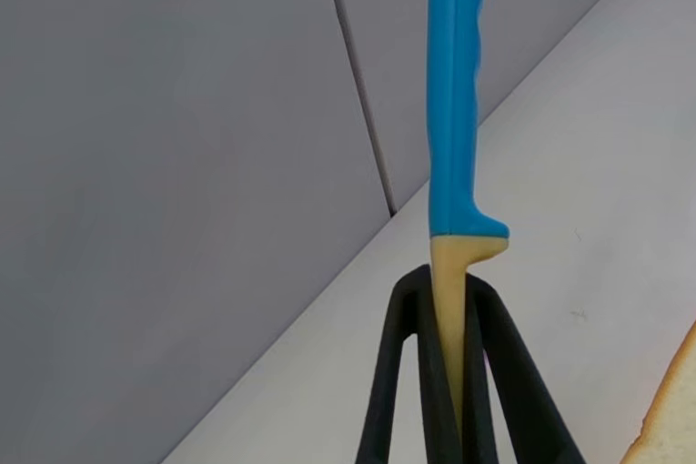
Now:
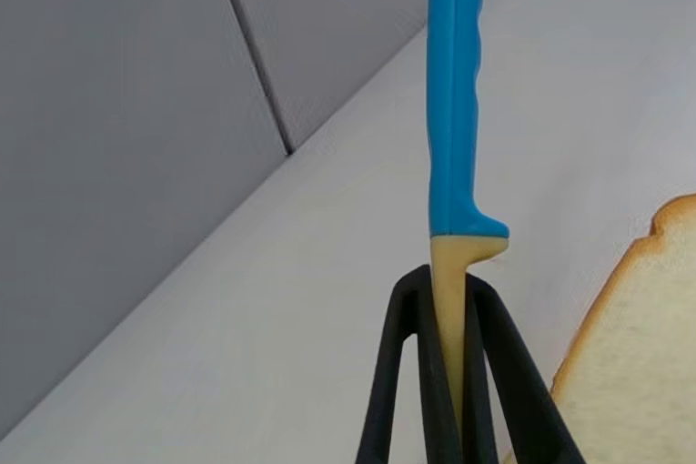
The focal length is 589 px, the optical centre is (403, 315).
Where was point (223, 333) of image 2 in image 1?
[343, 372]
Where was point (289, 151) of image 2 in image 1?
[392, 212]
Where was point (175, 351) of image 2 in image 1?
[302, 387]
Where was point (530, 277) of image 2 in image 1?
[612, 329]
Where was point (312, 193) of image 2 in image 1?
[412, 249]
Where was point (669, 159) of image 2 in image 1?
out of view
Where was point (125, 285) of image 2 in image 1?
[259, 330]
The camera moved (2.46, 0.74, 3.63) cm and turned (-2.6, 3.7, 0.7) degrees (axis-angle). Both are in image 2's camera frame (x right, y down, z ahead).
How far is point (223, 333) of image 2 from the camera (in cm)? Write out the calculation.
Same point in image 1: (343, 372)
Lens distortion: small
With the camera's turn undone = (343, 372) rotated by (2.6, -3.7, -0.7) degrees = (305, 346)
Shift in x = 305 - 223 = 82 px
Pixels from centre = 305 - 403 = -98 px
Depth = (focal length × move right - pixels from centre × move ahead) / shift = (589 × 2.46 - (-98) × 3.63) / 82 = (1448.94 - (-355.74)) / 82 = 1804.68 / 82 = 22.0 cm
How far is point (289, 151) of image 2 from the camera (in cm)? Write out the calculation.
Same point in image 1: (392, 212)
Lens distortion: small
With the camera's turn undone = (392, 212) rotated by (2.6, -3.7, -0.7) degrees = (352, 184)
Shift in x = 352 - 289 = 63 px
Pixels from centre = 352 - 403 = -51 px
Depth = (focal length × move right - pixels from centre × move ahead) / shift = (589 × 2.46 - (-51) × 3.63) / 63 = (1448.94 - (-185.13)) / 63 = 1634.07 / 63 = 25.9 cm
